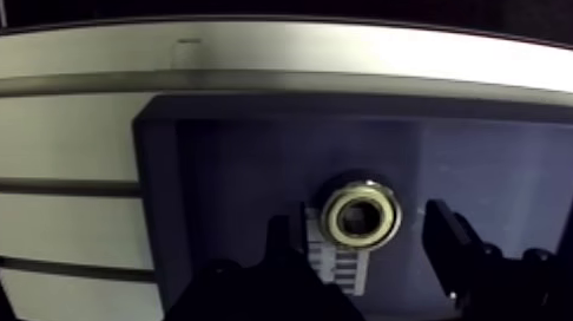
Give me the range from the camera to the spot at column 389, row 286. (in centimeters) Use a full sentence.
Answer:
Looking through the camera, the spot at column 389, row 286 is about 21.2 cm away.
What's the range from the camera to the tray at pixel column 162, row 207 in centimeters? Use a full sentence.
Answer:
The tray at pixel column 162, row 207 has a depth from the camera of 16.4 cm.
Distance of the spot at column 547, row 8 from the lens in centimeters? Use a full sentence.
Answer:
The z-distance from the camera to the spot at column 547, row 8 is 16.6 cm.
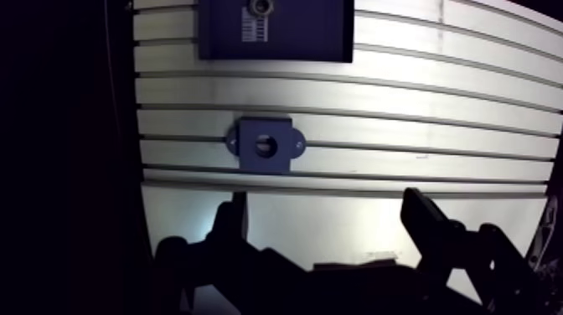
Give me the range from the camera to the housing at pixel column 265, row 144. (in centimeters) Use a full sentence.
Answer:
Looking through the camera, the housing at pixel column 265, row 144 is about 48.7 cm away.
What's the range from the camera to the spot at column 254, row 145 in centimeters? Use a full sentence.
Answer:
The spot at column 254, row 145 has a depth from the camera of 46.4 cm.
Distance of the spot at column 524, row 185 from the lens in centimeters? Use a full sentence.
Answer:
The z-distance from the camera to the spot at column 524, row 185 is 48.7 cm.
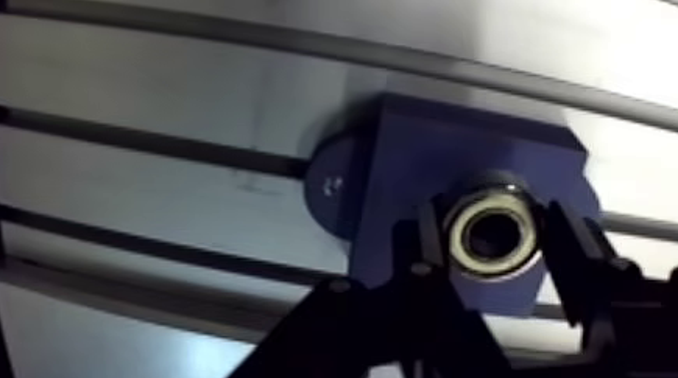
Give me the range from the camera to the spot at column 532, row 283. (in centimeters) Use a full sentence.
Answer:
Looking through the camera, the spot at column 532, row 283 is about 22.2 cm away.
What's the range from the camera to the housing at pixel column 410, row 157 in centimeters? Use a full sentence.
Answer:
The housing at pixel column 410, row 157 has a depth from the camera of 20.2 cm.
Distance of the bearing at pixel column 493, row 231 from the lens in centimeters? Use a full sentence.
Answer:
The z-distance from the camera to the bearing at pixel column 493, row 231 is 17.7 cm.
